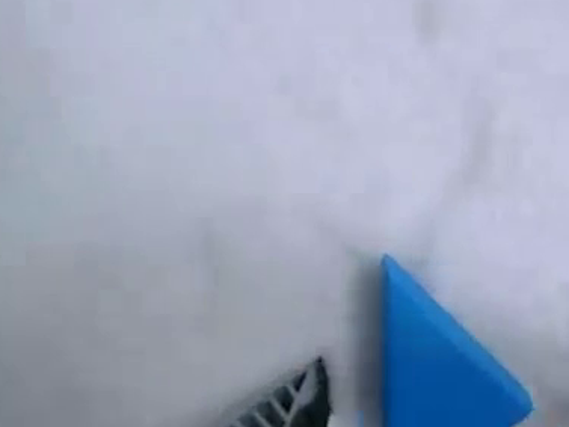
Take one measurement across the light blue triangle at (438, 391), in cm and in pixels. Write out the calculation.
True span ≈ 2.4 cm
Opposite edges: (381, 391), (527, 391)
Span in pixels = 527 - 381 = 146 px
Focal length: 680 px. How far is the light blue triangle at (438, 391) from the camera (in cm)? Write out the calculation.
Depth = focal length * true span / span in pixels = 680 * 2.4 / 146 = 11.2 cm
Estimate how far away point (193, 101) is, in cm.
10.7
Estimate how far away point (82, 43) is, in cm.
10.5
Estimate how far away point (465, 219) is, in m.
0.112
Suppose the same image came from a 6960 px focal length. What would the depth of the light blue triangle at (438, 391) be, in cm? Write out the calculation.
Depth = focal length * true span / span in pixels = 6960 * 2.4 / 146 = 114.4 cm
